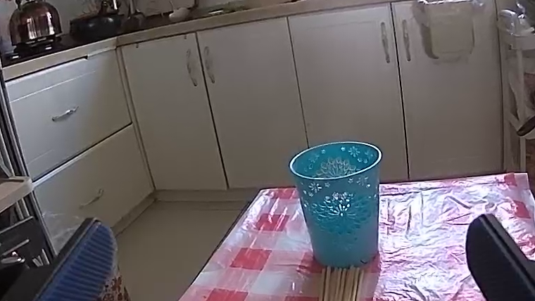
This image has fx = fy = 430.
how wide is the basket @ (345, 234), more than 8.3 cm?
yes
